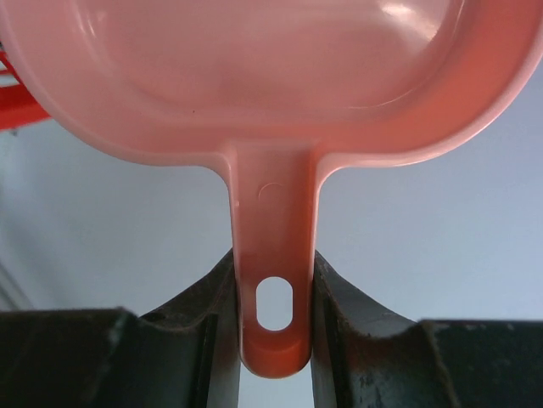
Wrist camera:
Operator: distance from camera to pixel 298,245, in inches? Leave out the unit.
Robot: 4.1
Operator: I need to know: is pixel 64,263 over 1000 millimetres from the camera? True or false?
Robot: false
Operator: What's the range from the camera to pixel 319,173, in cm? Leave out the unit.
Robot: 9.4
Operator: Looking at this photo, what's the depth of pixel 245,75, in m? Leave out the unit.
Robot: 0.113
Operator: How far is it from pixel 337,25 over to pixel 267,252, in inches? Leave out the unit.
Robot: 3.0
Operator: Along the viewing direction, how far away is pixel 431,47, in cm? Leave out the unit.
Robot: 10.8
